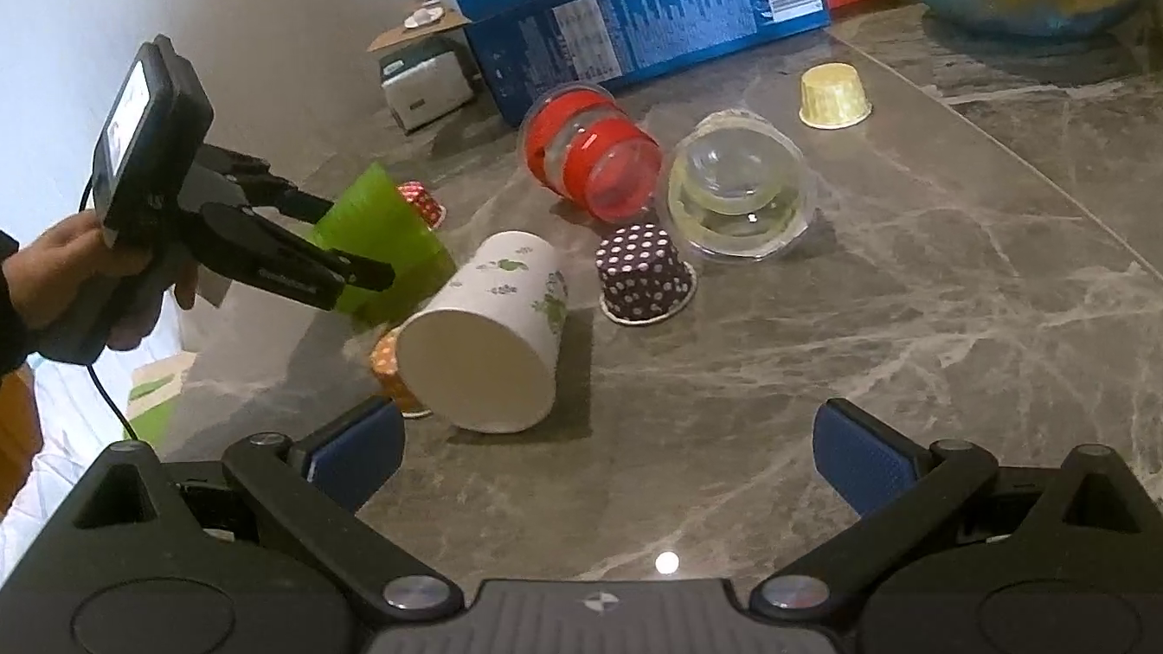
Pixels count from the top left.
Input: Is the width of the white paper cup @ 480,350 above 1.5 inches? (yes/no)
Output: Yes.
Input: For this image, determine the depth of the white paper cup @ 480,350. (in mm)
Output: Looks like 257 millimeters.
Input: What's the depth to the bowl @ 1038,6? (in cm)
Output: Depth: 34.0 centimeters.
